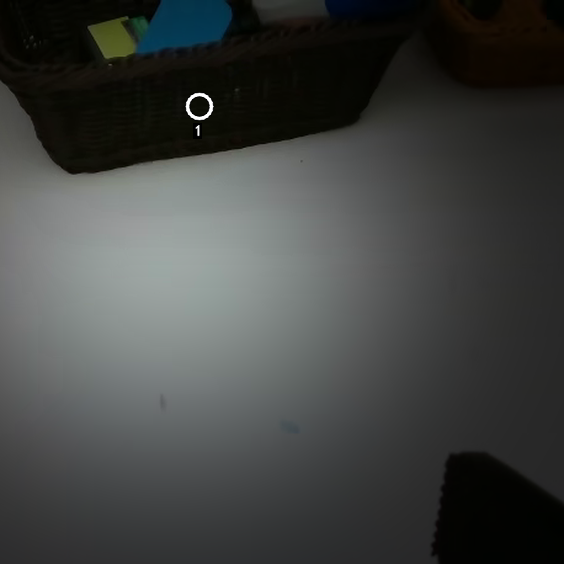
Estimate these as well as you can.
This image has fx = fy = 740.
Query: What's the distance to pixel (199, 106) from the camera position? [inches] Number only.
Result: 19
